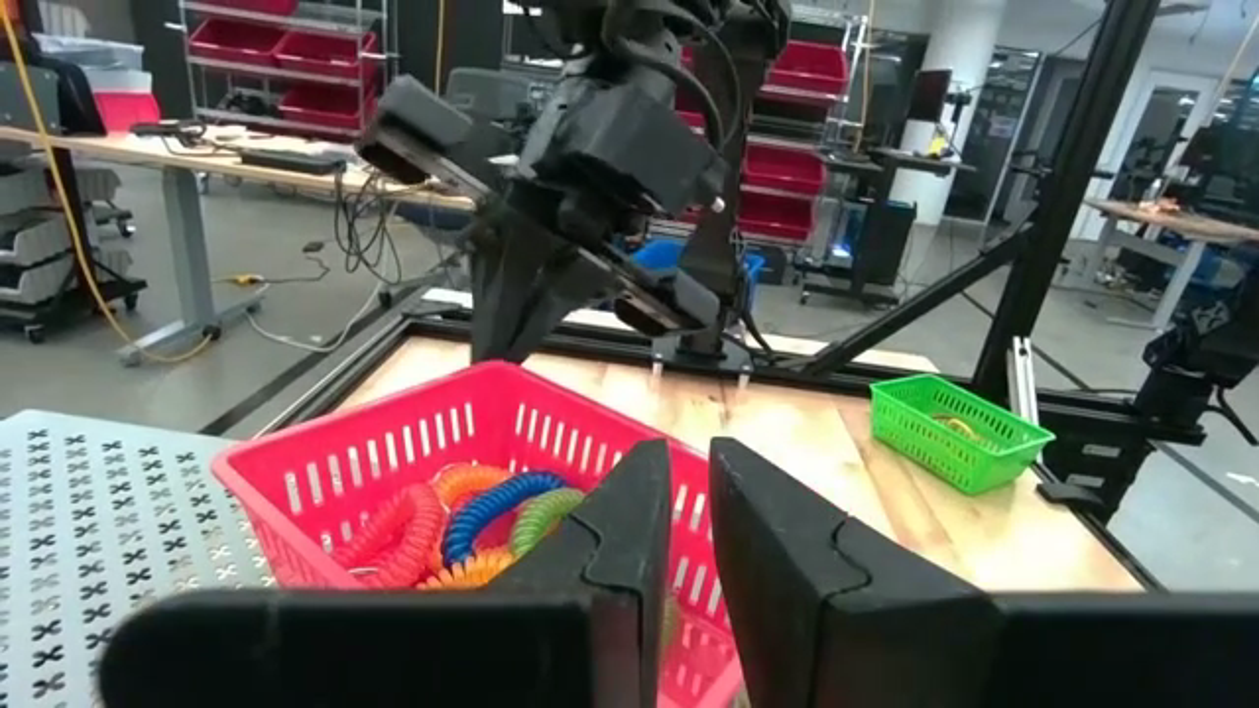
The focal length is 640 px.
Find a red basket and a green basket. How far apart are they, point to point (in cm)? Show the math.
Red basket: at (225, 40), depth ≈ 403.5 cm
Green basket: at (976, 463), depth ≈ 60.0 cm
Offset in the image plane ≈ 364.3 cm
Depth offset = 403.5 - 60.0 = 343.5 cm
Straight-line distance = √(offset in the image plane² + depth offset²) = √(364.3² + 343.5²) = 500.7 cm
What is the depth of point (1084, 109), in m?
0.655
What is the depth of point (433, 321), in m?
0.798
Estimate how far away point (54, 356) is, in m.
2.225
